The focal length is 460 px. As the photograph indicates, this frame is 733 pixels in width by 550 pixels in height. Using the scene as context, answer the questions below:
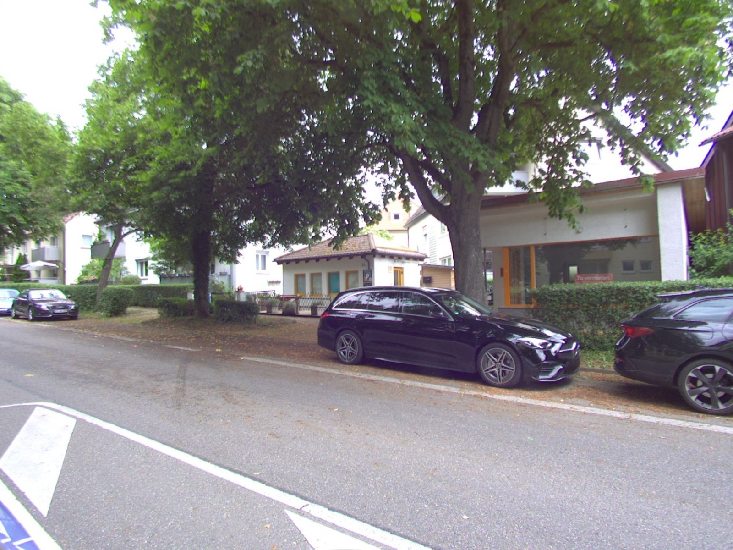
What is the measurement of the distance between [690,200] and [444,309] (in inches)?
363

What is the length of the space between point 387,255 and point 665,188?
11449 mm

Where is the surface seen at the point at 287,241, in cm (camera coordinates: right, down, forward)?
(-302, -123, 1716)

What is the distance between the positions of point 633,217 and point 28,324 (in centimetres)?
2236

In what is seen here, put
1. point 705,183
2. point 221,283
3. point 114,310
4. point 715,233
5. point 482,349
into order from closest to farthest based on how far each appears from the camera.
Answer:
point 482,349 → point 705,183 → point 715,233 → point 114,310 → point 221,283

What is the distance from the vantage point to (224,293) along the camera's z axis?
26637 mm

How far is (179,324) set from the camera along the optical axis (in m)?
16.2

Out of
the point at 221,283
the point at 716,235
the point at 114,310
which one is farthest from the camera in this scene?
the point at 221,283

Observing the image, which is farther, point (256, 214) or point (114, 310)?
point (114, 310)

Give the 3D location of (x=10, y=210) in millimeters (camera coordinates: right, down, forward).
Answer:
(-23939, -4226, 29766)

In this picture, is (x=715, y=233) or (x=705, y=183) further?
(x=715, y=233)

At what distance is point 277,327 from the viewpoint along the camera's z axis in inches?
615

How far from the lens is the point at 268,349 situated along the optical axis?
34.3ft

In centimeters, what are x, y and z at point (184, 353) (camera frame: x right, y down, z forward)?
(-403, 168, 999)

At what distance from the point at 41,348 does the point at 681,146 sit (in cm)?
1359

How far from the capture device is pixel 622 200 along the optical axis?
42.6 ft

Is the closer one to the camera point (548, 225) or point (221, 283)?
point (548, 225)

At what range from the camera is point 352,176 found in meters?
11.6

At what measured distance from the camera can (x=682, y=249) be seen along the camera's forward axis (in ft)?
39.3

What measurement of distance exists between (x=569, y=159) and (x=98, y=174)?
13.2 metres

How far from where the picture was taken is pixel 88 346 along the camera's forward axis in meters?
11.1

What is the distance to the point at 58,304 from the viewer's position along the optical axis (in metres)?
19.4

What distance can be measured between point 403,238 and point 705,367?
1747 inches
